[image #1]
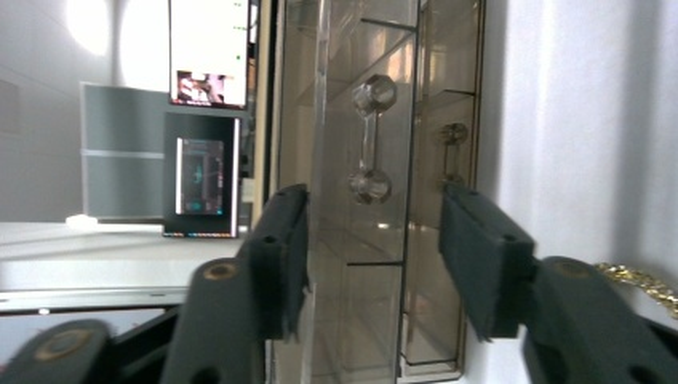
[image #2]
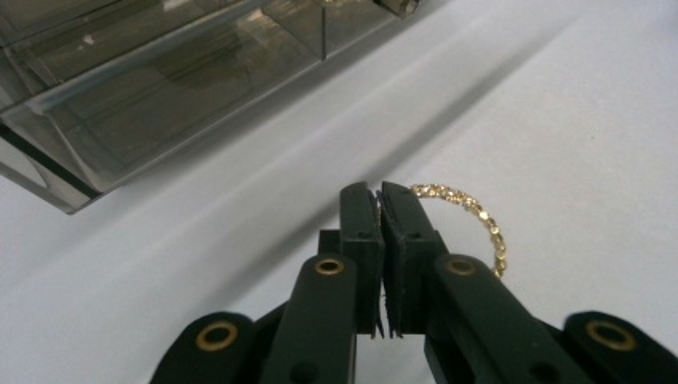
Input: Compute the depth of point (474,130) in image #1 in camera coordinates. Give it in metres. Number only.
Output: 0.18
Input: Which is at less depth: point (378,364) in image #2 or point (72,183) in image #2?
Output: point (72,183) in image #2
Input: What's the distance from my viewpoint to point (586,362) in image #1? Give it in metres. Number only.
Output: 0.05
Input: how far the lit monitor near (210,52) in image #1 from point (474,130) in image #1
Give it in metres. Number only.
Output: 1.63
